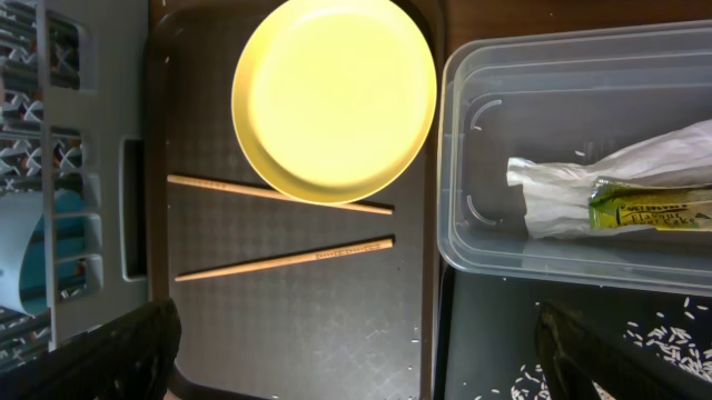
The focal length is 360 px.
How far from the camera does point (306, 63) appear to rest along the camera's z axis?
1.103 ft

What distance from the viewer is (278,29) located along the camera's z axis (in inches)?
13.18

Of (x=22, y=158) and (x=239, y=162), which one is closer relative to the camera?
(x=239, y=162)

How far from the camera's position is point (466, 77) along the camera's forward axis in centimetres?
29.5

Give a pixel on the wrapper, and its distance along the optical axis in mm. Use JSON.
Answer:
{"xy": [623, 190], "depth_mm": 247}

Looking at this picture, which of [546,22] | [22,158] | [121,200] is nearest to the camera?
[546,22]

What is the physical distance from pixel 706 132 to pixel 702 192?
0.133 feet

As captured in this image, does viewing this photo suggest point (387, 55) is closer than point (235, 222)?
Yes

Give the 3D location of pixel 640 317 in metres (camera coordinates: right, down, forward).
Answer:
(0.216, 0.089, 0.269)

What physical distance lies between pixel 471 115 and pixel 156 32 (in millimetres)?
334

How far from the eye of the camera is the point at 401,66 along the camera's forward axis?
311mm

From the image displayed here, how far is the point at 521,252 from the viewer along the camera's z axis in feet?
0.920

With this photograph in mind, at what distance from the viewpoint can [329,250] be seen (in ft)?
1.102

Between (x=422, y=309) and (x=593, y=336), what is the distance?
0.817 feet

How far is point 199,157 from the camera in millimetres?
375

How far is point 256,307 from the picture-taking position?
0.364 metres

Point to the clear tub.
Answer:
(467, 167)

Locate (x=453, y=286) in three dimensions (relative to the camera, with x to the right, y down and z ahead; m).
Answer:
(0.086, 0.075, 0.307)

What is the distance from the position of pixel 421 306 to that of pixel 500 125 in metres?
0.167
